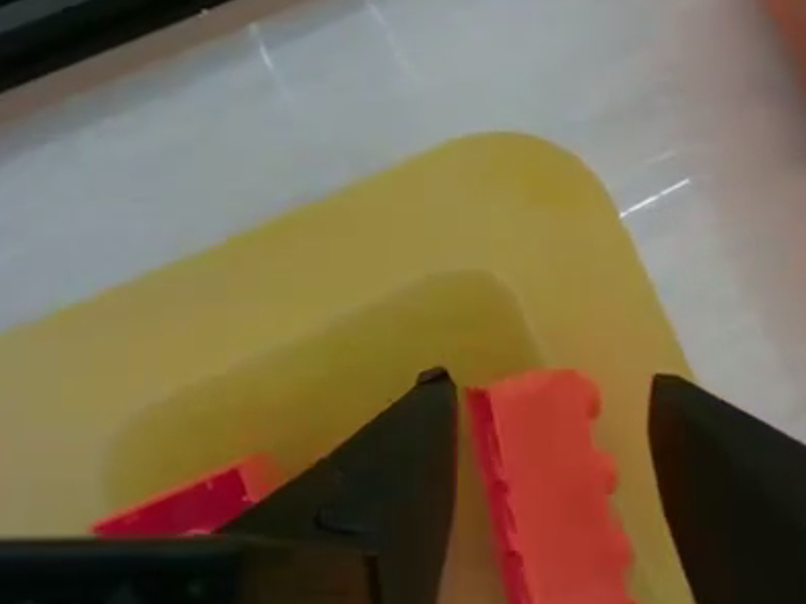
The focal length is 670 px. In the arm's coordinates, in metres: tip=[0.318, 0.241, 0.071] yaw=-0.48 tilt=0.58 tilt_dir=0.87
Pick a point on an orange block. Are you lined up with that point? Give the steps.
Orange block: at (541, 506)
Where the gripper would land: (541, 404)
Offset right in the picture ≈ 0.000 m
Offset up in the picture ≈ -0.018 m
Picture right, in the arm's axes = (cos(yaw), sin(yaw)) = (cos(-0.48), sin(-0.48)) = (0.887, -0.462)
Picture up, in the arm's axes = (-sin(yaw), cos(yaw)) = (0.462, 0.887)
Move = offset right · picture right + offset up · picture up = 0.000 · (0.887, -0.462) + (-0.018) · (0.462, 0.887) = (-0.008, -0.016) m
Goal = tip + move = (0.318, 0.241) + (-0.008, -0.016) = (0.310, 0.225) m
Length of the move = √((-0.008)² + (-0.016)²) = 0.018 m
Lined up (within 0.02 m)? 0.018 < 0.02, so yes
